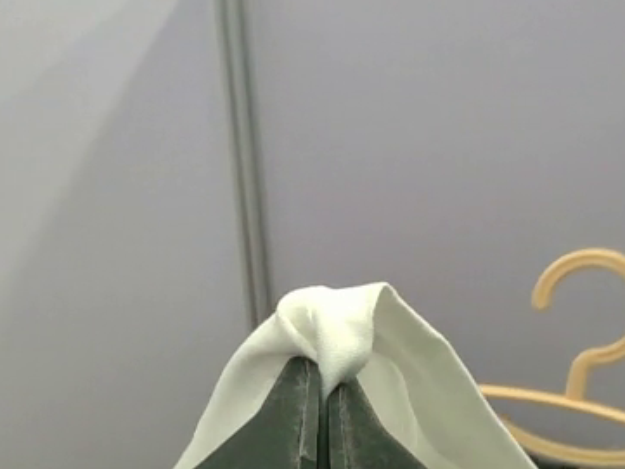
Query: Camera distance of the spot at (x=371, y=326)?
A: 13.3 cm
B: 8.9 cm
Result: A
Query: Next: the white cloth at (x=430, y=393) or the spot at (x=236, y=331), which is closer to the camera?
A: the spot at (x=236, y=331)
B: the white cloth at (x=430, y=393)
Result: B
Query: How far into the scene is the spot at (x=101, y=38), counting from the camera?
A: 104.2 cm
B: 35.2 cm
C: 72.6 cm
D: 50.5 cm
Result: C
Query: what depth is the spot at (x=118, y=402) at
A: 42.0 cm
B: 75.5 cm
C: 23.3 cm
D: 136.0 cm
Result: B
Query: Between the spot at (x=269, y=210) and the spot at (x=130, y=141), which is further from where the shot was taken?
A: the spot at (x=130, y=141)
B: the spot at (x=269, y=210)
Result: B
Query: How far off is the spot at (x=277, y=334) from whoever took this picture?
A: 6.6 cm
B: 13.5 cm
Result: B
